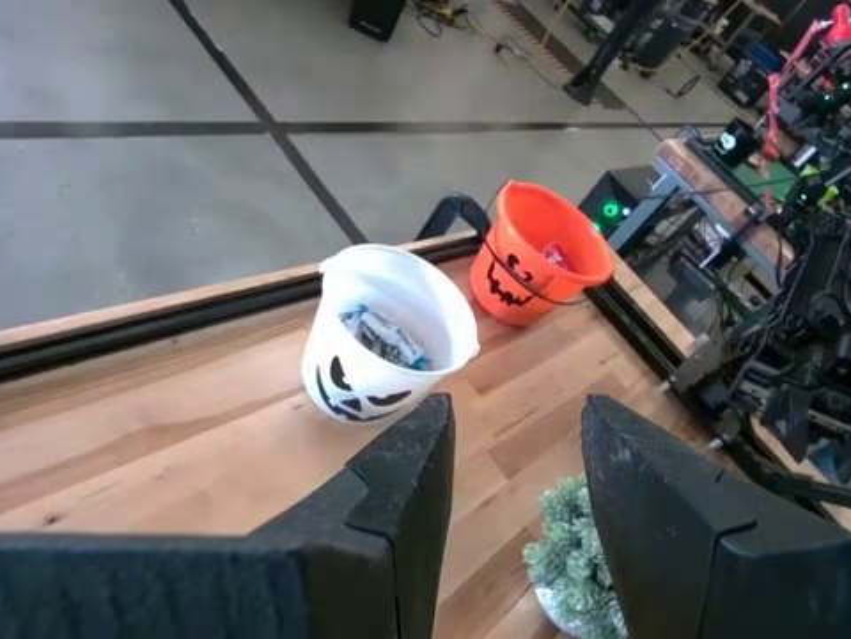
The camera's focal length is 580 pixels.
Prompt: Hey, how wide's the white bucket?
(A) 0.14 m
(B) 0.10 m
Response: A

